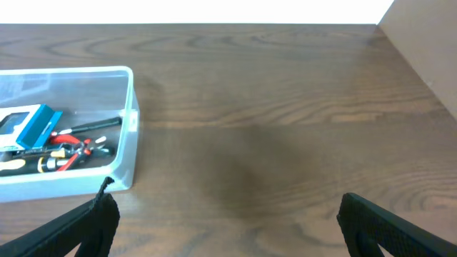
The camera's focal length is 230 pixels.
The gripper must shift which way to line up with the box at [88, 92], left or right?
Hmm, left.
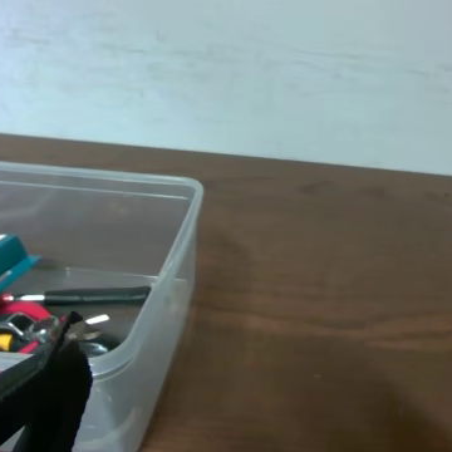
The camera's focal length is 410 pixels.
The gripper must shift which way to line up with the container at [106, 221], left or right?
Hmm, left.
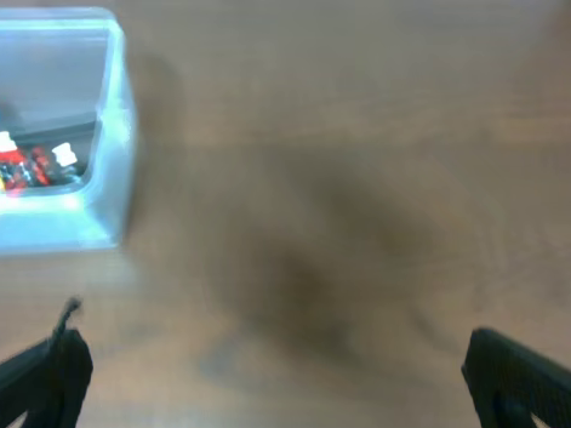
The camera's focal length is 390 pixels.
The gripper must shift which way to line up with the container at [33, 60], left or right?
Hmm, left.
